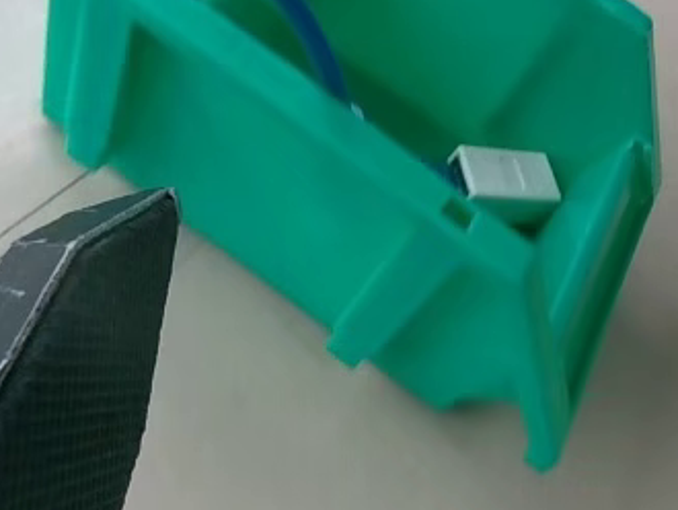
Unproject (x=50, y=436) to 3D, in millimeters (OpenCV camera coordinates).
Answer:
(-24, 15, 70)

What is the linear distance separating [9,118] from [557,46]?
0.17 metres

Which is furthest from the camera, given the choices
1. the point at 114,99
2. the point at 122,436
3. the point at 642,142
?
the point at 642,142

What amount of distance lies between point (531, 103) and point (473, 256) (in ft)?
0.39

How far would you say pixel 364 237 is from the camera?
0.19 meters

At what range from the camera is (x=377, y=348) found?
0.21 meters

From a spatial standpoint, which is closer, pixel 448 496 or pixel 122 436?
pixel 122 436

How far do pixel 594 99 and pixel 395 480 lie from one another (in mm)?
131

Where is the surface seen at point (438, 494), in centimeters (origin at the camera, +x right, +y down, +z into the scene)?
(2.7, 6.3, 22.2)

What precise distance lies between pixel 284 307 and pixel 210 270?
0.077ft

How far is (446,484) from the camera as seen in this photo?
225 mm

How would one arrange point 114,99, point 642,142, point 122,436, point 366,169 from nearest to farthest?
point 122,436, point 366,169, point 114,99, point 642,142

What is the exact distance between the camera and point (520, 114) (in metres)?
0.27

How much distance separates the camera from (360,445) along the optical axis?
0.22 metres

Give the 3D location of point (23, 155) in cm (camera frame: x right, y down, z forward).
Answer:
(-9.0, -2.9, 23.6)

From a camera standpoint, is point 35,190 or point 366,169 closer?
point 366,169

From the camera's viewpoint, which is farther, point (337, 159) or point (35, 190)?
point (35, 190)

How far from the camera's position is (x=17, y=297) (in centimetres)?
7.1

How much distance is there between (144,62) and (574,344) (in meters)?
0.13

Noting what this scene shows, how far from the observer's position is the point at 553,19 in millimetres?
242

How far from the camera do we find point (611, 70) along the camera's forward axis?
242 mm

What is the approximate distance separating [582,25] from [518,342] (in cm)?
11.4

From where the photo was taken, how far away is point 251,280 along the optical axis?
236 mm
